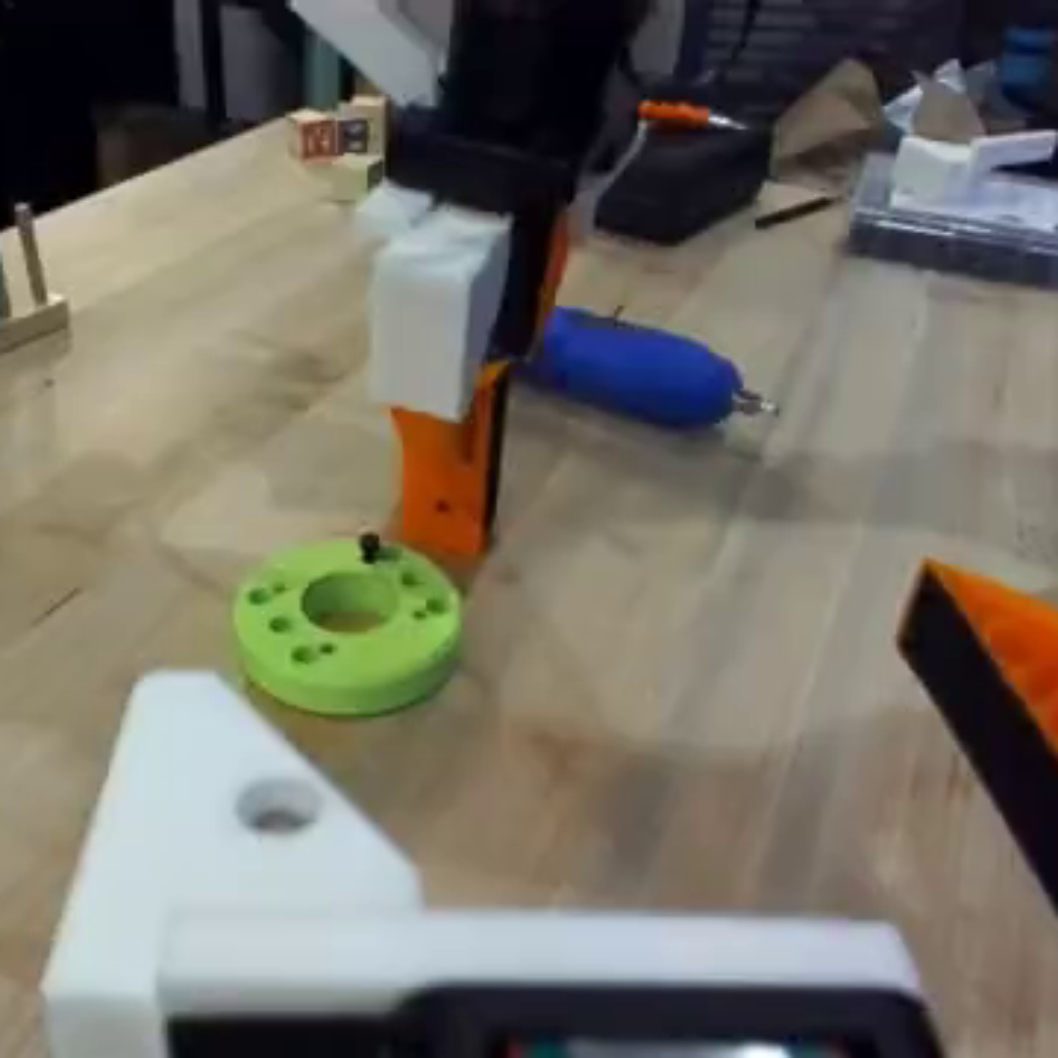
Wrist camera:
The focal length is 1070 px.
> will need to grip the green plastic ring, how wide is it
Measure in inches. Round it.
around 3 inches
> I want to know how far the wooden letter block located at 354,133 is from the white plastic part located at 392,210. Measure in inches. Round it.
around 25 inches
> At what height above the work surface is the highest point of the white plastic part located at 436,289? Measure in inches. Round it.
around 6 inches
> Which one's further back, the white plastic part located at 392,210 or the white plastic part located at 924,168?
the white plastic part located at 924,168
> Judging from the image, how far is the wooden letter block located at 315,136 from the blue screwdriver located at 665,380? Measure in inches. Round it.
around 20 inches
